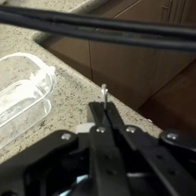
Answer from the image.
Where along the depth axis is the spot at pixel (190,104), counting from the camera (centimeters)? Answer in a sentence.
Relative to the camera, the spot at pixel (190,104) sits at a depth of 146.9cm.
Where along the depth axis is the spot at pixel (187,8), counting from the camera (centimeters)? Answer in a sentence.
Relative to the camera, the spot at pixel (187,8) sits at a depth of 108.2cm.
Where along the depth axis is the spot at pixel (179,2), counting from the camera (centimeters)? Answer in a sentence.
Relative to the camera, the spot at pixel (179,2) sits at a depth of 100.7cm.
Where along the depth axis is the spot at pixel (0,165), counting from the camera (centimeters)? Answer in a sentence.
Relative to the camera, the spot at pixel (0,165) sits at a depth of 9.5cm.
